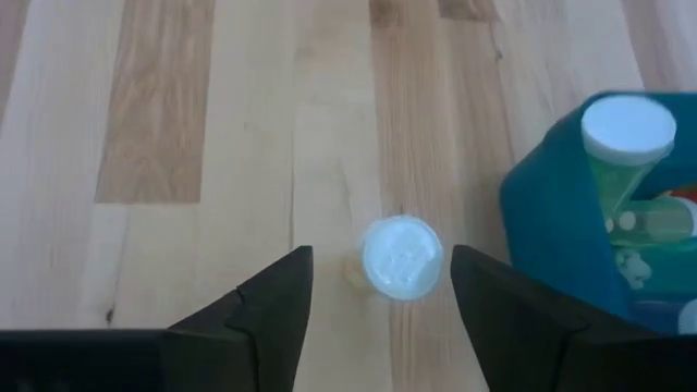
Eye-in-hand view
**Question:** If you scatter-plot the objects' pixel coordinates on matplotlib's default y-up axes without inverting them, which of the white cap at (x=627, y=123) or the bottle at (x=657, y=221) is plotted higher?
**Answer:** The bottle

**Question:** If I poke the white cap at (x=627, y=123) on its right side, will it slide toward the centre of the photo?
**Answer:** Yes

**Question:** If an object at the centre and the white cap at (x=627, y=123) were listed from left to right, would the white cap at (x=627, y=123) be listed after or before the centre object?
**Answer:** After

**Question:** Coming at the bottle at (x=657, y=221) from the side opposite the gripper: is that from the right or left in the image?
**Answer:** Right

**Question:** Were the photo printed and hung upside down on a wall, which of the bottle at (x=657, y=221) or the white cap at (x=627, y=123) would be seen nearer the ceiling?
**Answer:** The bottle

